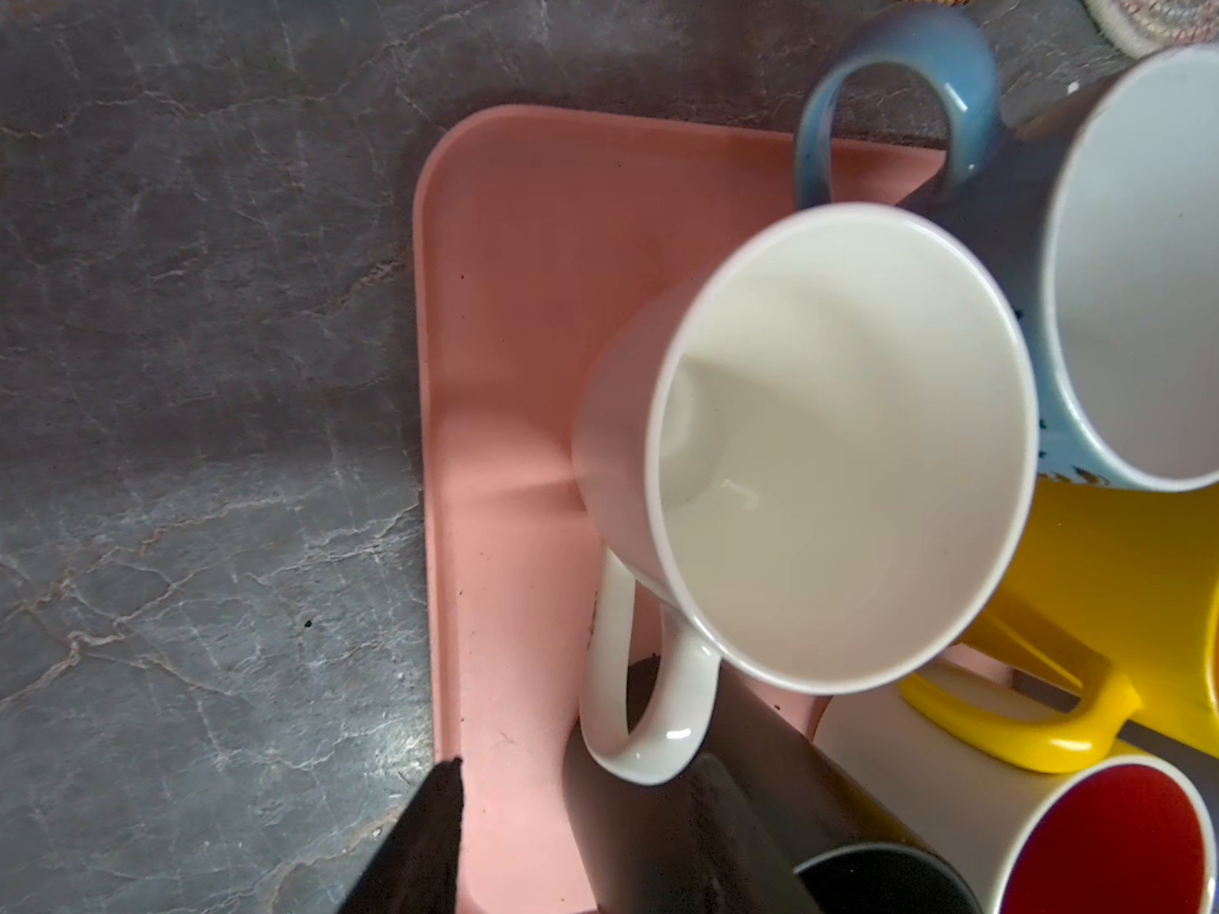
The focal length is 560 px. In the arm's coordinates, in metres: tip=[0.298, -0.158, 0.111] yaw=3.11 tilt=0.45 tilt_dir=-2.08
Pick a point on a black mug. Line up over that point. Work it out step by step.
Black mug: at (748, 857)
Going straight down, the gripper lands at: (505, 612)
Gap right in the image: about 0.017 m
Gap up in the image: about 0.008 m, after correcting for the viewing angle (in raw pixels, the point is below the landing spot)
Image right, in the arm's axes = (cos(yaw), sin(yaw)) = (cos(3.11), sin(3.11)) = (-1.000, 0.032)
Image up, in the arm's axes = (-sin(yaw), cos(yaw)) = (-0.032, -1.000)
Move = gap right * image right + gap up * image up = 0.017 * (-1.000, 0.032) + 0.008 * (-0.032, -1.000) = (-0.017, -0.007) m
Target = tip + move = (0.298, -0.158) + (-0.017, -0.007) = (0.281, -0.165) m
Distance to move = sqrt((-0.017)^2 + (-0.007)^2) = 0.018 m
Lined up to begin with (within 0.02 m)? 0.018 < 0.02, so yes
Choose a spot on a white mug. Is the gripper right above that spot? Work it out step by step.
White mug: at (1084, 854)
Going straight down, the gripper lands at: (505, 612)
Gap right in the image: about 0.194 m
Gap up in the image: about -0.078 m
Image right, in the arm's axes = (cos(yaw), sin(yaw)) = (cos(3.11), sin(3.11)) = (-1.000, 0.032)
Image up, in the arm's axes = (-sin(yaw), cos(yaw)) = (-0.032, -1.000)
Move = gap right * image right + gap up * image up = 0.194 * (-1.000, 0.032) + (-0.078) * (-0.032, -1.000) = (-0.192, 0.084) m
Target = tip + move = (0.298, -0.158) + (-0.192, 0.084) = (0.106, -0.074) m
Distance to move = sqrt((-0.192)^2 + 0.084^2) = 0.210 m
Lined up (within 0.02 m)? 0.210 >= 0.02, so no
